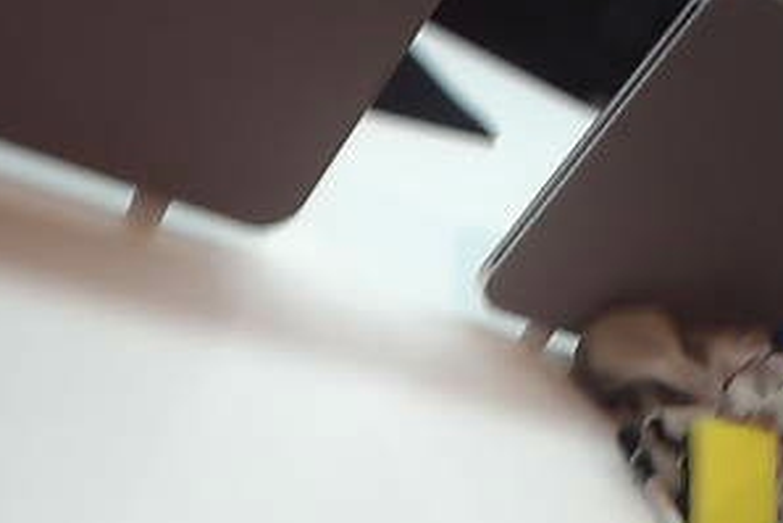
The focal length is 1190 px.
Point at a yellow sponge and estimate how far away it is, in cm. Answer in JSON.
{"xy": [734, 455], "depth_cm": 95.5}
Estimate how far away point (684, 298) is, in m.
1.06
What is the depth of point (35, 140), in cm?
73.2
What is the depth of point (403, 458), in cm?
79.9
